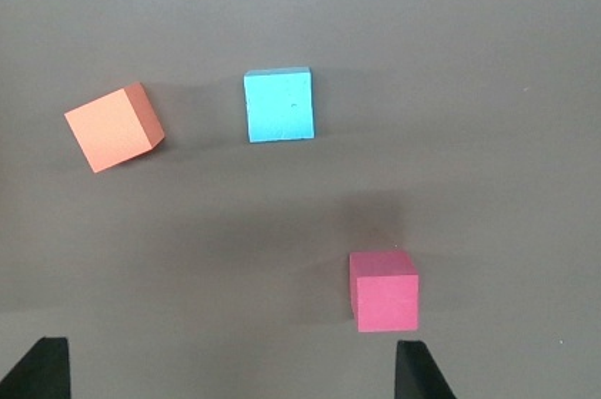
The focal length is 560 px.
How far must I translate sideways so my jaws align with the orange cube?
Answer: With respect to the gripper tips, the lateral displacement of the orange cube is 126 millimetres to the left.
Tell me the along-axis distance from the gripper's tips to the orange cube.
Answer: Counting only the direction the gripper points, the orange cube is ahead of the jaw tips by 334 millimetres.
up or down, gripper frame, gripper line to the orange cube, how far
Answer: The up/down move of the end effector in its own frame that lines it up with the orange cube is 48 millimetres up.
